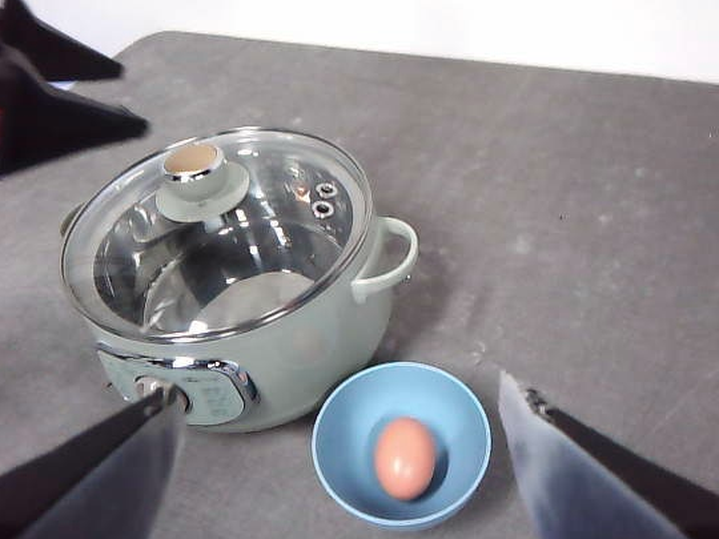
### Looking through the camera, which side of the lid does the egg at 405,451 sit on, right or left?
right

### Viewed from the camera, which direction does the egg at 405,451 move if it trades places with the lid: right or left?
left

